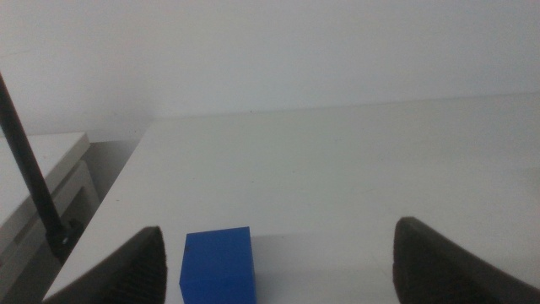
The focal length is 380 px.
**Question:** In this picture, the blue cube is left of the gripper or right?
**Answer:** Left.

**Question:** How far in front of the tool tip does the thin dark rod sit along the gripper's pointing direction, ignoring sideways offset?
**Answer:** 0.314 metres.

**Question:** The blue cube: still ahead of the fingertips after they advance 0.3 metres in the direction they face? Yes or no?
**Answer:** No.

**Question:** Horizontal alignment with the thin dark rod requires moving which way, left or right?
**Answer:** Left.

